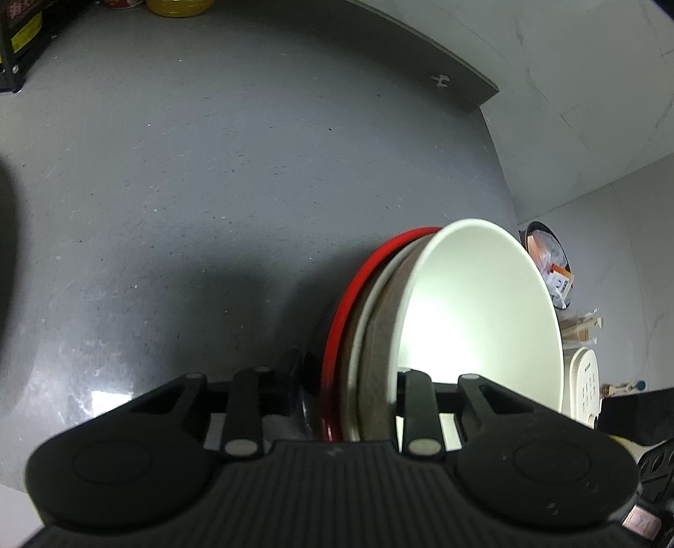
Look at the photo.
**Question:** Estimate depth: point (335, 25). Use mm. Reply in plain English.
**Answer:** I'd estimate 297 millimetres.

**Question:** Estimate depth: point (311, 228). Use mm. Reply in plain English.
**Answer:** I'd estimate 219 millimetres.

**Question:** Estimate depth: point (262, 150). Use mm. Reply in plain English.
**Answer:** I'd estimate 217 millimetres.

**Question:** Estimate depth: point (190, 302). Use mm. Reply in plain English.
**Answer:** I'd estimate 171 millimetres.

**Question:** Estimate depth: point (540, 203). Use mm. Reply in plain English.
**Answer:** I'd estimate 752 millimetres.

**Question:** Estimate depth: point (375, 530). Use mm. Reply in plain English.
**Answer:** I'd estimate 38 millimetres.

